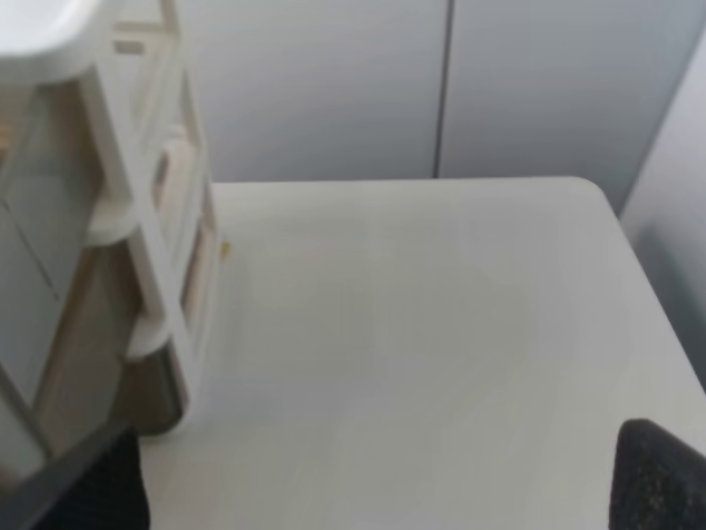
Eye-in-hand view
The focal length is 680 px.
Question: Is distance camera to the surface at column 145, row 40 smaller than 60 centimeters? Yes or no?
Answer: yes

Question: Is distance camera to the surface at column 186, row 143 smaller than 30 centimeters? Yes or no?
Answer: no

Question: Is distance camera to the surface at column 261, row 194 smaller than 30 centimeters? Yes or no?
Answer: no

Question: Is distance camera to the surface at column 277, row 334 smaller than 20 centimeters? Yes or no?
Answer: no

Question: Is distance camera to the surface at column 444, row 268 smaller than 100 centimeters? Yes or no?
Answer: yes

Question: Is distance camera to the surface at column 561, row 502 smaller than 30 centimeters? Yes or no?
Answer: no

